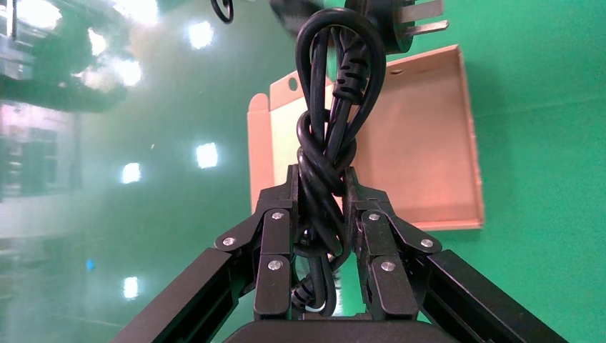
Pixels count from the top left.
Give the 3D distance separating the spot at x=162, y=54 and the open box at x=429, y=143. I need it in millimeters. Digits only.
647

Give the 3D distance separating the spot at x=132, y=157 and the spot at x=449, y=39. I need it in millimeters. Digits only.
753

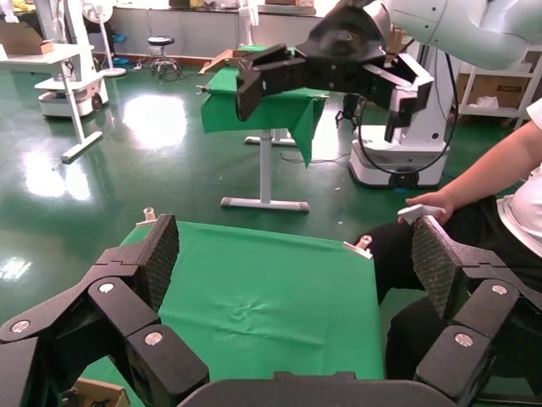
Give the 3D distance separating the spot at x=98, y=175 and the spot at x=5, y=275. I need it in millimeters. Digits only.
919

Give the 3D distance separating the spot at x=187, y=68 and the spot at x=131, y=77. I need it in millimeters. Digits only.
755

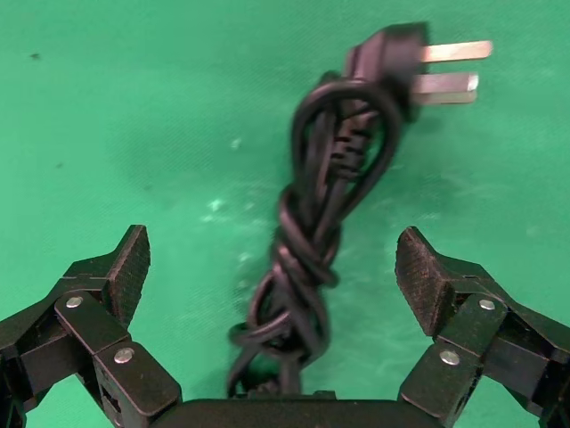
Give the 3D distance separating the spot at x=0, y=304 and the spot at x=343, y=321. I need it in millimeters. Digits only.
199

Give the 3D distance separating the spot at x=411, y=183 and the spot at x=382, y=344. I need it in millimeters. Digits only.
85

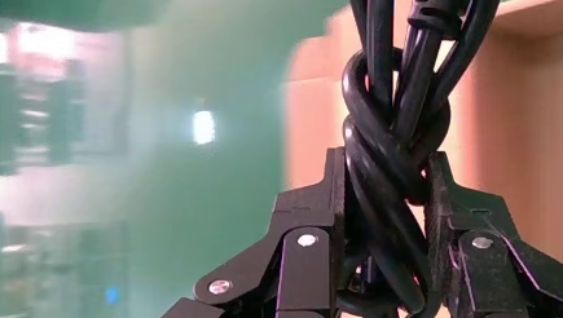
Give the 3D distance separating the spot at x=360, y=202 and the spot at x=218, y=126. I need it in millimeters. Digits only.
441

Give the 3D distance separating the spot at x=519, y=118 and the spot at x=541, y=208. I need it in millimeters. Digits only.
54

